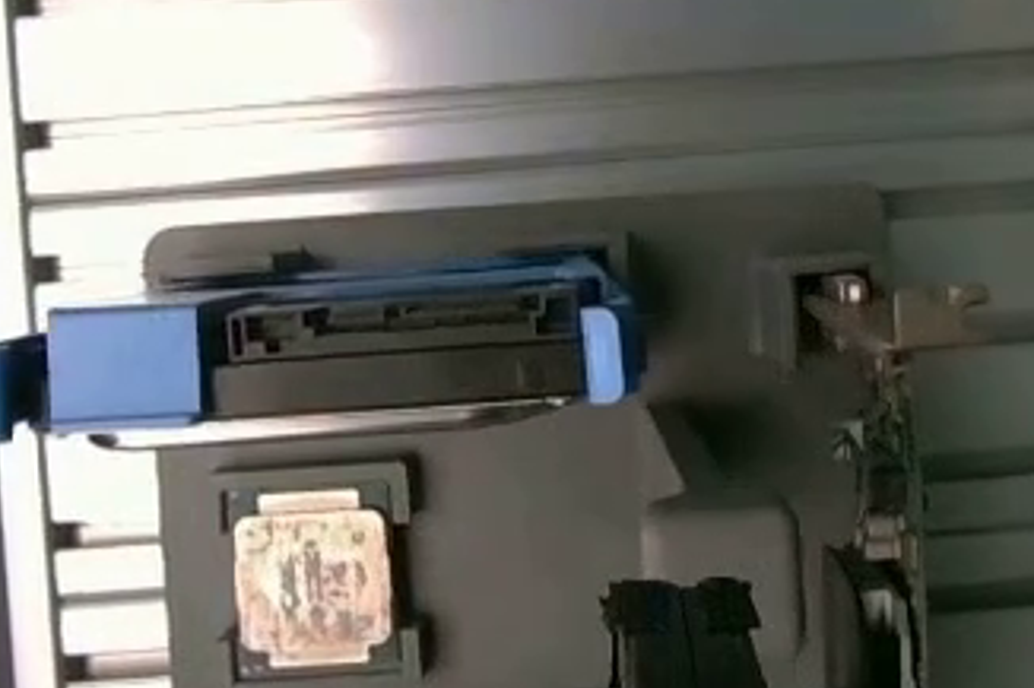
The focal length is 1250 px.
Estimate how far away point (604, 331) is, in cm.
20.8
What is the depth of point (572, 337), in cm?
21.7
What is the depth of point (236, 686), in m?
0.352
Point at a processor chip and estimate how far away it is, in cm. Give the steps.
Pixel: (312, 546)
Edge pixels: (312, 493), (312, 667)
Apparent size = 667 - 493 = 174 px
Real size ~ 4.9 cm
Distance from the camera = focal length * real size / apparent size = 1250 * 4.9 / 174 = 35.2 cm
